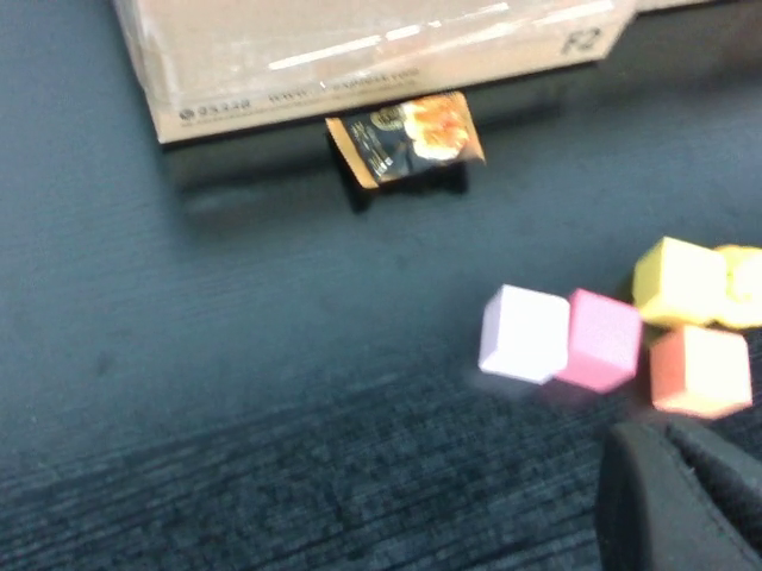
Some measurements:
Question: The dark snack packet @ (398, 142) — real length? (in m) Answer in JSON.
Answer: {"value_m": 0.083}

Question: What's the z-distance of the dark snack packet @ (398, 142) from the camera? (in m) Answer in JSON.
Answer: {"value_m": 0.428}

